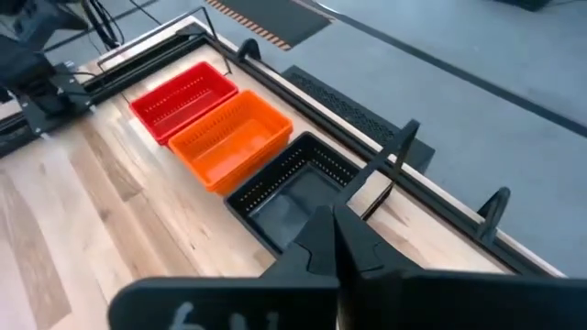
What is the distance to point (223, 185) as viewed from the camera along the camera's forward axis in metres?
0.412

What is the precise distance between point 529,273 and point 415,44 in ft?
6.474

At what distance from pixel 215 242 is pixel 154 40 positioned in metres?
0.622

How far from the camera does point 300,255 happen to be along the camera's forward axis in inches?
2.65

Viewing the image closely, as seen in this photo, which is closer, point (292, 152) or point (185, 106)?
point (292, 152)

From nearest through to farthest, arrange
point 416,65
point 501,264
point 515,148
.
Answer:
point 501,264 < point 515,148 < point 416,65

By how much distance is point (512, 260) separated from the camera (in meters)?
0.406

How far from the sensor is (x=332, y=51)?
207.3cm

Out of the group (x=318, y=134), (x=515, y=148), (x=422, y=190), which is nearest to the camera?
(x=422, y=190)

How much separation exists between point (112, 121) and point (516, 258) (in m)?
0.776

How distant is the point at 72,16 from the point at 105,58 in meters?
0.387

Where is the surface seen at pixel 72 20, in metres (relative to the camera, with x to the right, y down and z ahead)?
(-0.326, -0.213, 0.427)

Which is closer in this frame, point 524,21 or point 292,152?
point 292,152

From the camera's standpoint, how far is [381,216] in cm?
46.7

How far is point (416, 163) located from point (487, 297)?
862 millimetres

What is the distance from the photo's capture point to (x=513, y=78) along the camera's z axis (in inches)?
69.96

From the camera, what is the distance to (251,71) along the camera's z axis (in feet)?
2.220

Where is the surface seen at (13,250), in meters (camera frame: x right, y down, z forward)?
(-0.474, 0.139, 0.491)

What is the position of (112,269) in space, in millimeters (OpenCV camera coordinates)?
(-289, 160, 459)

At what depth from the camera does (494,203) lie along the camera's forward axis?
436mm

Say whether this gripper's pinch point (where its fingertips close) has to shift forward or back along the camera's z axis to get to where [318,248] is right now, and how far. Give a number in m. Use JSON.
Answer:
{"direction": "back", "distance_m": 0.039}

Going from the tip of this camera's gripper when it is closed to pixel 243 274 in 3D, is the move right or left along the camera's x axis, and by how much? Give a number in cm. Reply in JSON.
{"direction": "left", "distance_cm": 9.0}

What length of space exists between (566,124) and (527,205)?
0.602 meters

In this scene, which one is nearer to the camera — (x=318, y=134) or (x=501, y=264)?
(x=501, y=264)

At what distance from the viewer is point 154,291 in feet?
0.116

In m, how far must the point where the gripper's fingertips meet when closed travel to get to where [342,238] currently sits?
0.030

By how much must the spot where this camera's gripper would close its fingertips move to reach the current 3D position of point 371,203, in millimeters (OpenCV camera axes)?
(104, 37, 355)
